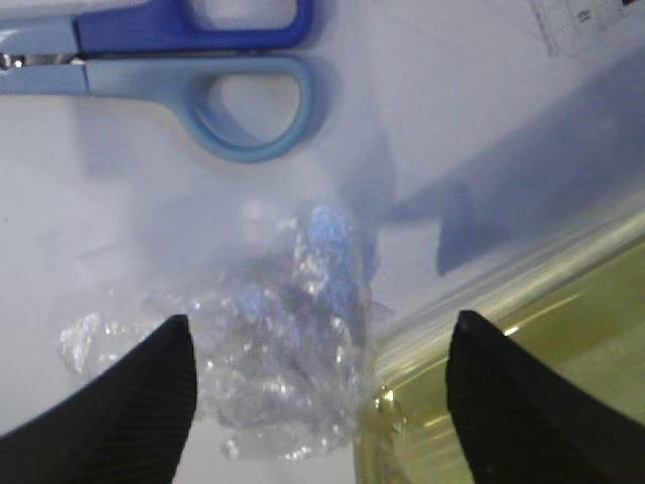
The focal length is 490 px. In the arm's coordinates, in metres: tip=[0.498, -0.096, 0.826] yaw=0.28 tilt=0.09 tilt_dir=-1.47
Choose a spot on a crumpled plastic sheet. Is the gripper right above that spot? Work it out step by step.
Crumpled plastic sheet: at (271, 342)
Spot straight below the gripper: (320, 256)
Offset right in the image ≈ -0.015 m
Offset up in the image ≈ -0.029 m
Image right, in the arm's axes = (cos(yaw), sin(yaw)) = (cos(0.28), sin(0.28)) = (0.961, 0.276)
Image up, in the arm's axes = (-sin(yaw), cos(yaw)) = (-0.276, 0.961)
Move = offset right × image right + offset up × image up = -0.015 × (0.961, 0.276) + (-0.029) × (-0.276, 0.961) = (-0.006, -0.032) m
New position = tip + move = (0.498, -0.096) + (-0.006, -0.032) = (0.492, -0.128) m
Length of the move = √((-0.006)² + (-0.032)²) = 0.033 m
Lined up (within 0.02 m)? 0.033 ≥ 0.02, so no
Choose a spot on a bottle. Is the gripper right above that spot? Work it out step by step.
Bottle: at (595, 348)
Spot straight below the gripper: (320, 256)
Offset right in the image ≈ 0.089 m
Offset up in the image ≈ -0.031 m
Image right, in the arm's axes = (cos(yaw), sin(yaw)) = (cos(0.28), sin(0.28)) = (0.961, 0.276)
Image up, in the arm's axes = (-sin(yaw), cos(yaw)) = (-0.276, 0.961)
Move = offset right × image right + offset up × image up = 0.089 × (0.961, 0.276) + (-0.031) × (-0.276, 0.961) = (0.094, -0.005) m
New position = tip + move = (0.498, -0.096) + (0.094, -0.005) = (0.592, -0.101) m
Length of the move = √(0.094² + (-0.005)²) = 0.094 m
Lined up (within 0.02 m)? 0.094 ≥ 0.02, so no
